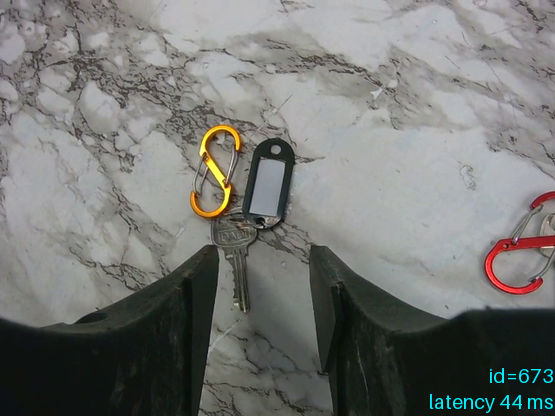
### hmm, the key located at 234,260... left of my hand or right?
Left

